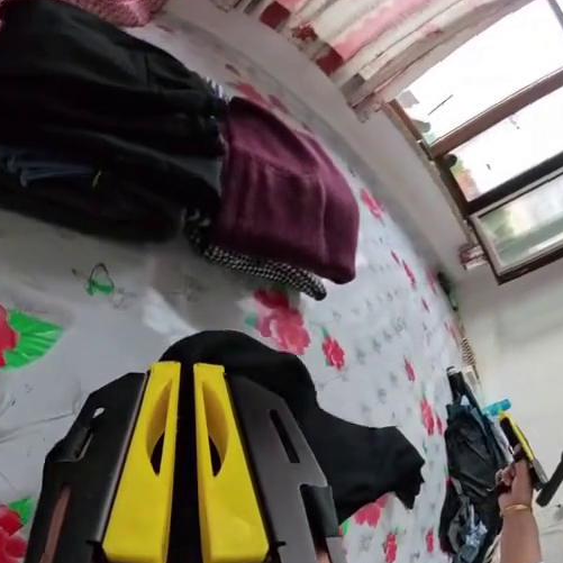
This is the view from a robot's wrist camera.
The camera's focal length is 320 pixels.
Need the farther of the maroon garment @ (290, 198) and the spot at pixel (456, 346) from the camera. the spot at pixel (456, 346)
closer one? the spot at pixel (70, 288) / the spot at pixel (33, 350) the spot at pixel (33, 350)
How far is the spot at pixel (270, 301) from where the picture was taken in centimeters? 64.7 cm
